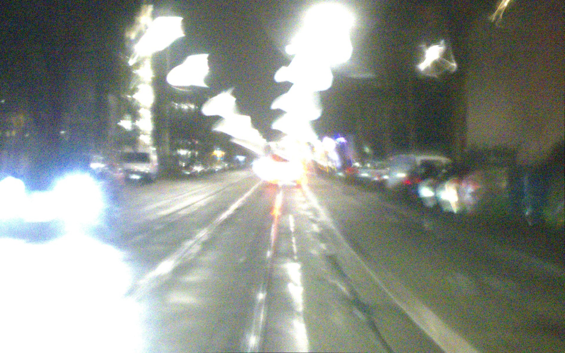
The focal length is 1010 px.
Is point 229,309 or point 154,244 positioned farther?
point 154,244

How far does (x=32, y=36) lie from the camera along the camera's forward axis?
40.5m

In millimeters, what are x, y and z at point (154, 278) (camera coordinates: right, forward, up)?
(-1565, 12540, -1305)

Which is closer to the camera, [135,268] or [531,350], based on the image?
[531,350]

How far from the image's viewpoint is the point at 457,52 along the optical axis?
41.8m

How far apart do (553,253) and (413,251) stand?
7.68 feet

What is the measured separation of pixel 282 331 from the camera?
8.81m

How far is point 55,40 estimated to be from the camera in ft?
135

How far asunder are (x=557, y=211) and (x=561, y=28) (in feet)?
101

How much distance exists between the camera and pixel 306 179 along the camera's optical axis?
2342 inches

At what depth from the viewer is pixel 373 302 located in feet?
34.0

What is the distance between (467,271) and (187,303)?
15.5 ft

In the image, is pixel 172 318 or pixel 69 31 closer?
pixel 172 318

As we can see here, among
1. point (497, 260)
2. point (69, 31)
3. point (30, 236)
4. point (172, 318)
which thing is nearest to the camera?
point (172, 318)

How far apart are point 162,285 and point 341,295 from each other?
2.13 meters

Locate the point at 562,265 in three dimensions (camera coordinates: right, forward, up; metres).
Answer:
(4.05, 14.49, -1.32)

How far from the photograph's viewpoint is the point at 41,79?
41063mm

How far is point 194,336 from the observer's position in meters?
8.55

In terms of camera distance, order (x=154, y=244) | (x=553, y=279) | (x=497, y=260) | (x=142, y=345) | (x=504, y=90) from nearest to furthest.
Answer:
(x=142, y=345)
(x=553, y=279)
(x=497, y=260)
(x=154, y=244)
(x=504, y=90)

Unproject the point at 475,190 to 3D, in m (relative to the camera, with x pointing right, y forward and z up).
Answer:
(5.65, 29.16, -0.51)

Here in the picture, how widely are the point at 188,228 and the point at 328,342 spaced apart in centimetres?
1325

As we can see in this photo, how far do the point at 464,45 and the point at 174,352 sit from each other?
1404 inches

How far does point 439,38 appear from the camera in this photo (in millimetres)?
39240
